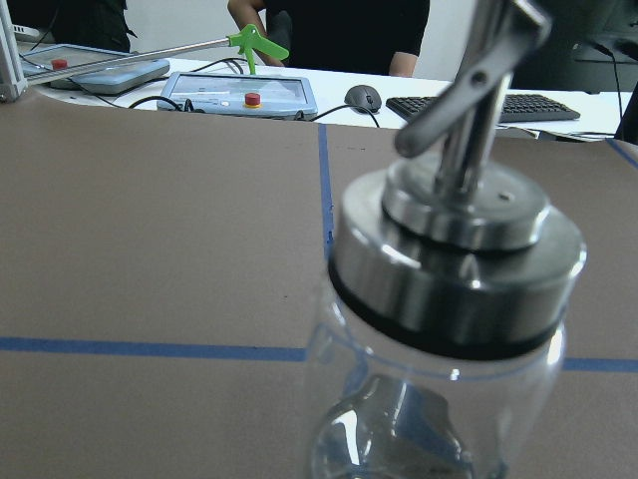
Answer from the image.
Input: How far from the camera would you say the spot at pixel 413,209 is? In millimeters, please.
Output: about 89 millimeters
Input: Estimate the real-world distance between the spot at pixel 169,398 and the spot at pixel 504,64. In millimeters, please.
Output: about 230 millimeters
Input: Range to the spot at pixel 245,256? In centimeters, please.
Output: about 35.5 centimeters
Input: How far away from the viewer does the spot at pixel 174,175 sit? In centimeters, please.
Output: about 45.5 centimeters
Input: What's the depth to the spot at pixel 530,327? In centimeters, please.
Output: about 8.8 centimeters
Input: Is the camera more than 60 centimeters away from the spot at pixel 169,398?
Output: no
